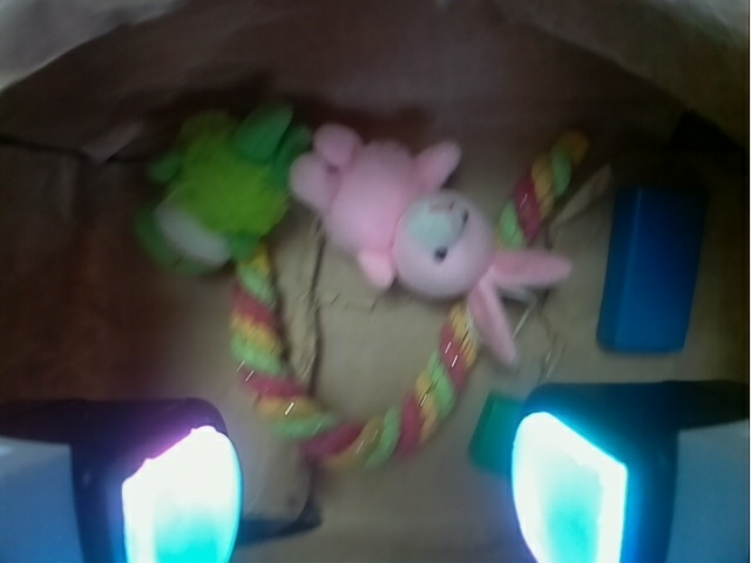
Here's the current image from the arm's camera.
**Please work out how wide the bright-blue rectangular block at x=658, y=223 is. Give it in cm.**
3.6 centimeters

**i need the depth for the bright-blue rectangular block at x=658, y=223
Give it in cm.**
15.0 centimeters

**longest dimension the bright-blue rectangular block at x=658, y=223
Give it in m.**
0.069 meters

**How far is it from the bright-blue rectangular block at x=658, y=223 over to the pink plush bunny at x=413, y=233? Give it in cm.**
10.3 centimeters

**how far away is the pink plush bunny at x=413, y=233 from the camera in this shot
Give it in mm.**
142 millimeters

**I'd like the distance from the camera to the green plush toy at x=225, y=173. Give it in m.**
0.146 meters

